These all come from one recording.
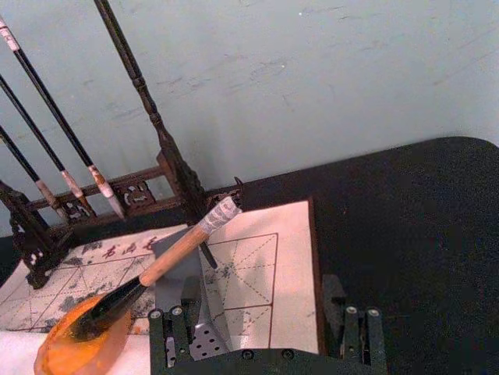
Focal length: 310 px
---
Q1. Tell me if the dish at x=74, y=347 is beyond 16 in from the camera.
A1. No

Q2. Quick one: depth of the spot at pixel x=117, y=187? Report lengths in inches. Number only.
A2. 15.5

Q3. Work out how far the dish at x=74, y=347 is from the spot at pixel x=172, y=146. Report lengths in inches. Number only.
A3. 8.8

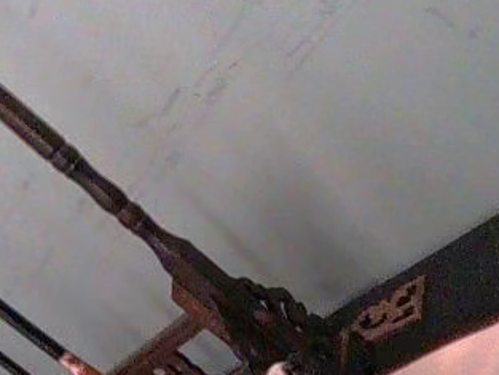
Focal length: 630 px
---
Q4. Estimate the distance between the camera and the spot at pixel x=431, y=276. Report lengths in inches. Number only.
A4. 14.8

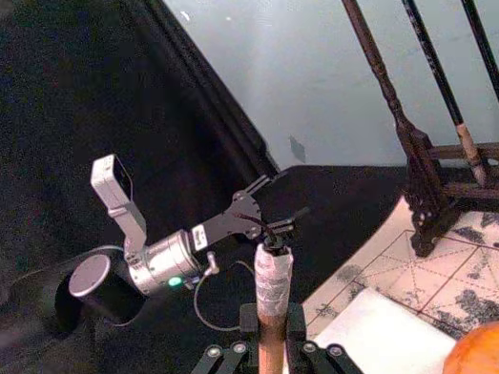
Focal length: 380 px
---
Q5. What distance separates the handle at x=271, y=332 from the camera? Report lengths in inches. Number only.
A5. 5.8

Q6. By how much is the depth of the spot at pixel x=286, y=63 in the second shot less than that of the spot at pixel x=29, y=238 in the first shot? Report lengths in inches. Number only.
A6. 2.9

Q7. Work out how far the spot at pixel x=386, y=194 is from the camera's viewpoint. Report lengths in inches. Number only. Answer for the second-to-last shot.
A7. 15.3

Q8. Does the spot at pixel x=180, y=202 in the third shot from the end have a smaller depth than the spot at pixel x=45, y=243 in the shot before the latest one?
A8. Yes

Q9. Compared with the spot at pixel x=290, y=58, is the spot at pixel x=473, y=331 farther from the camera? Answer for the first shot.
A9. No

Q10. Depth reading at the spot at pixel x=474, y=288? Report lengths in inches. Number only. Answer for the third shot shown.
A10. 13.4

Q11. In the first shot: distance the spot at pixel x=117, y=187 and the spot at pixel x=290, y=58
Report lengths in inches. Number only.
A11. 11.0

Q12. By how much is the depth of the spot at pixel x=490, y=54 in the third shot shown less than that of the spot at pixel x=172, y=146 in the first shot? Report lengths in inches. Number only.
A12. 3.3

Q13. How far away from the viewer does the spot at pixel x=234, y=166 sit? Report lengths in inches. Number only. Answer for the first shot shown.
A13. 19.3

